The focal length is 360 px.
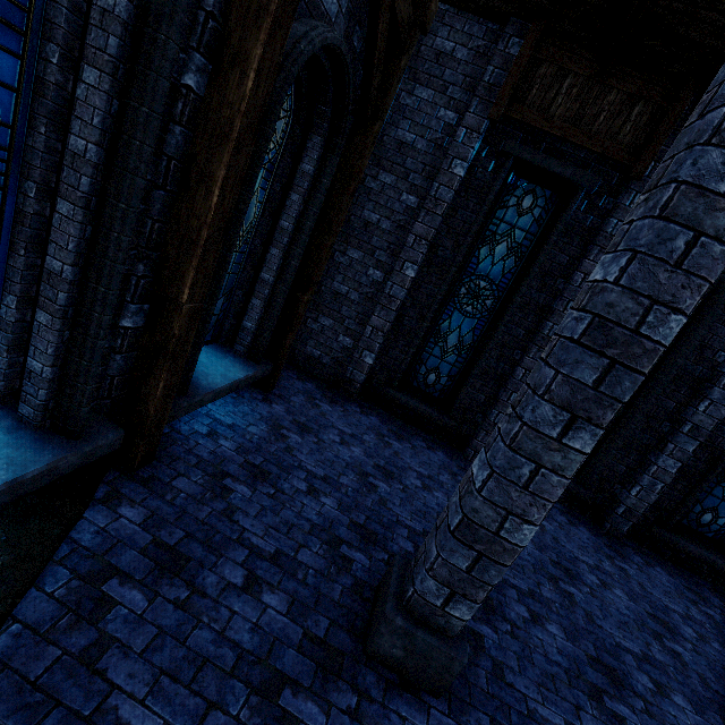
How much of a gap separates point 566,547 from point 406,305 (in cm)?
514

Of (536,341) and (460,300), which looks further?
(460,300)

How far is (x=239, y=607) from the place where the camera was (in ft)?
9.60

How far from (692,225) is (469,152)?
527cm

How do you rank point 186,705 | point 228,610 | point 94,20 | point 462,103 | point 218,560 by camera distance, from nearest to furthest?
point 94,20, point 186,705, point 228,610, point 218,560, point 462,103

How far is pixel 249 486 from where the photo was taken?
4188 millimetres

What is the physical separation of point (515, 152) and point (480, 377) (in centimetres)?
413

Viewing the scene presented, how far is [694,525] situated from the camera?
728 cm

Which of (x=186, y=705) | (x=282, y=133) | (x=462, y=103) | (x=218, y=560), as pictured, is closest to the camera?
(x=186, y=705)

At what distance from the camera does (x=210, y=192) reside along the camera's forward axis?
288cm

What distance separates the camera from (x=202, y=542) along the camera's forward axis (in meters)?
3.30

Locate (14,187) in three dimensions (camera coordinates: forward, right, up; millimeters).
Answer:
(2342, -2250, 1131)

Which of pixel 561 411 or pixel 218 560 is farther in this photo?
pixel 218 560

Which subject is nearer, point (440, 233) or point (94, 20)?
point (94, 20)

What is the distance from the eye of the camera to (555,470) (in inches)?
96.0

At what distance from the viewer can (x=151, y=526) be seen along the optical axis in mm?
3230

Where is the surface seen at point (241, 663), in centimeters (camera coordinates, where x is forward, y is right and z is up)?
(259, -86, -215)

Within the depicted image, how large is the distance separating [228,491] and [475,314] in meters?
5.63

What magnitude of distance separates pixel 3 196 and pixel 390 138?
6.03 m

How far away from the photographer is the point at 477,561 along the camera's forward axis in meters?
2.69

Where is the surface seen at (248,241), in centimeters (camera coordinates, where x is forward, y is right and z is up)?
(513, -161, 171)

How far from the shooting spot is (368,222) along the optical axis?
7074mm

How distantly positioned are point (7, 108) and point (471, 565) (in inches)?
166
